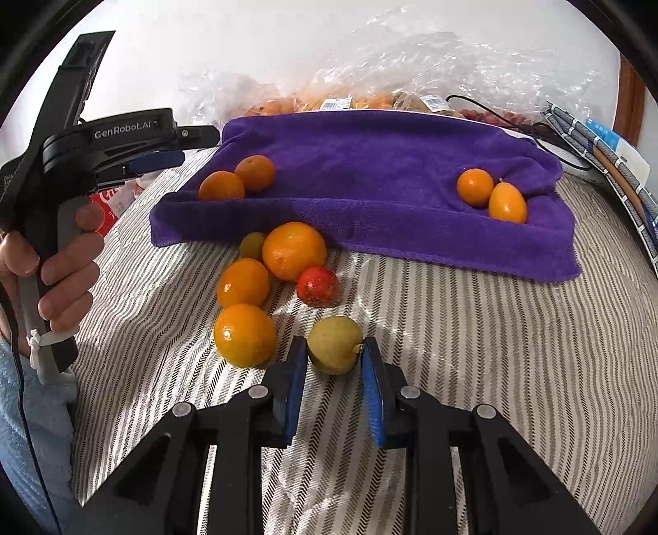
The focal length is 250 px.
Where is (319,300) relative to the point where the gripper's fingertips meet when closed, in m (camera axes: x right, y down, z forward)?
(-0.009, -0.025, 0.012)

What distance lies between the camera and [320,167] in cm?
24.7

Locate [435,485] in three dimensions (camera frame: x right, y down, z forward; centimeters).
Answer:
(2.4, 4.8, 4.1)

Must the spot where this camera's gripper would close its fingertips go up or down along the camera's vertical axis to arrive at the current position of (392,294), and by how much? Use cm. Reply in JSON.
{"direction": "up", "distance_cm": 2.8}

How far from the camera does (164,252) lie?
211 millimetres

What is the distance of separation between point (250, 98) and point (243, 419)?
45.2 centimetres

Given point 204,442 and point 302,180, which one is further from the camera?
point 302,180

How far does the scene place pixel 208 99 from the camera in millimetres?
287

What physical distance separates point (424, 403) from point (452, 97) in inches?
16.23

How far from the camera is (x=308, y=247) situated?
0.15 m

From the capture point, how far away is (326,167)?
0.806 feet

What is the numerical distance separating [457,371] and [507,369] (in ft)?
0.10

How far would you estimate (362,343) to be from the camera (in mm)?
114

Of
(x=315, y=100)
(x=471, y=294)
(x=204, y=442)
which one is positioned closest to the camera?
(x=204, y=442)

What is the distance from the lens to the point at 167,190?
0.31 metres

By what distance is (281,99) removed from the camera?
0.39 m

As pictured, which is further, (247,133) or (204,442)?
(247,133)

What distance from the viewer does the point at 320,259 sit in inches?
6.04

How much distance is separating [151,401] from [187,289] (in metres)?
0.09

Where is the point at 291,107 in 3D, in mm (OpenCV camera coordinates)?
(-77, -308, 375)

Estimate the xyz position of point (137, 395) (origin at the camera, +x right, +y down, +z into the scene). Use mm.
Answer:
(-137, 81, 123)

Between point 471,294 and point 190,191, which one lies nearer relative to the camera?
point 471,294

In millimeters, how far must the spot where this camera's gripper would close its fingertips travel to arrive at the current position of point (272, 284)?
66

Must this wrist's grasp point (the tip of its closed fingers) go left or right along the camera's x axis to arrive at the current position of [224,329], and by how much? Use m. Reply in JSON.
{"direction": "left", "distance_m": 0.056}

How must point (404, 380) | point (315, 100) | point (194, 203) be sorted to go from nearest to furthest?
point (404, 380), point (194, 203), point (315, 100)

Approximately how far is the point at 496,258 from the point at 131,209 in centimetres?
47.5

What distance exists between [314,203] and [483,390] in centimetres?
14.7
